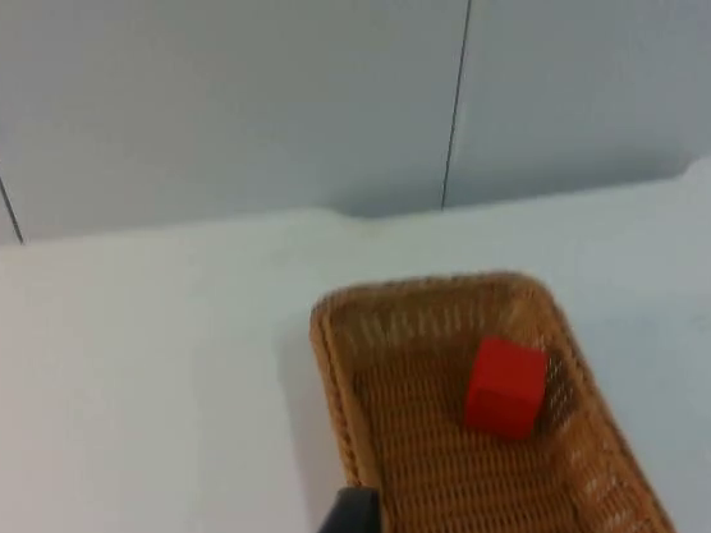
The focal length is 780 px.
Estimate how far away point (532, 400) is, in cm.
53.9
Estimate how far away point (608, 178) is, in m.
0.87
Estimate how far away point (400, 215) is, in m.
0.82
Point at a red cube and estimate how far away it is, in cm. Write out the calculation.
Location: (508, 384)
Opposite edges: (493, 433), (518, 345)
Size in pixels = √((518 - 493)² + (433 - 345)²) = 91 px
Physical size ≈ 6.6 cm
Distance from the camera = focal length · physical size / size in pixels = 780 · 6.6 / 91 = 56.6 cm
